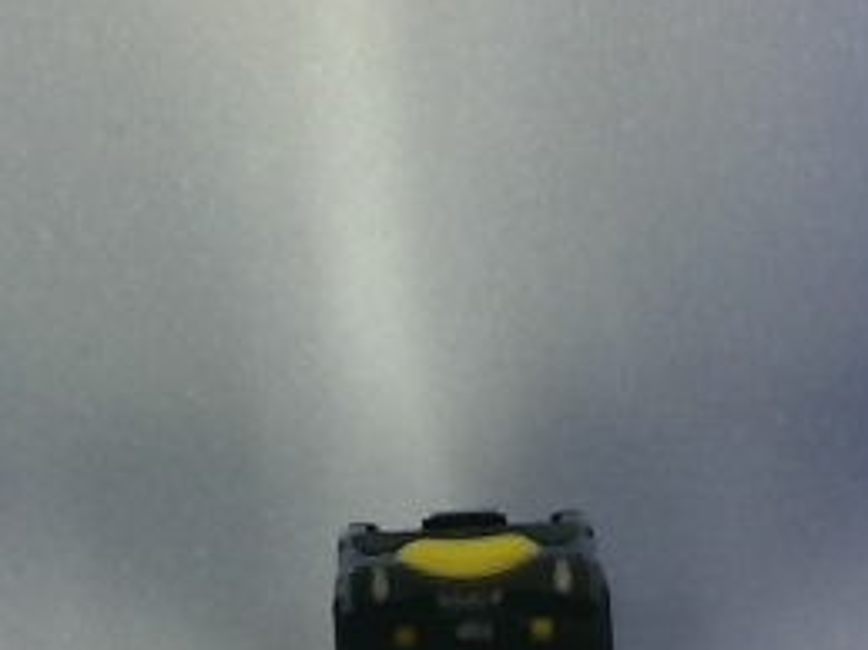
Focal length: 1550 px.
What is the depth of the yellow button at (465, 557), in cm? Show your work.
True size ≈ 1.3 cm
Edges: (400, 560), (534, 554)
Size in the image = √((534 - 400)² + (560 - 554)²) = 134 px
Depth = focal length × true size / size in the image = 1550 × 1.3 / 134 = 15.0 cm
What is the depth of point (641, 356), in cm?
21.6
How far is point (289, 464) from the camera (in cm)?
21.7
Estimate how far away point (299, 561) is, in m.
0.216
